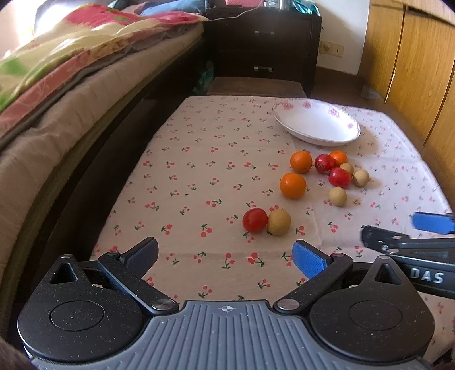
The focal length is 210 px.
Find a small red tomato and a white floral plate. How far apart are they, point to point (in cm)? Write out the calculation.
Small red tomato: pixel (255, 220), depth ~ 23.7 cm
White floral plate: pixel (318, 122), depth ~ 41.8 cm
Gap across the image ~ 24.9 cm
Depth gap = 41.8 - 23.7 = 18.1 cm
Straight-line distance = sqrt(gap across the image**2 + depth gap**2) = sqrt(24.9**2 + 18.1**2) = 30.8 cm
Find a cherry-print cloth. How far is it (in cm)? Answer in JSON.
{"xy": [217, 161], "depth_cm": 33.5}
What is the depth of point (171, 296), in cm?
19.5
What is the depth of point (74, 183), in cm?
22.8
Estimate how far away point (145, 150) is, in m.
0.363
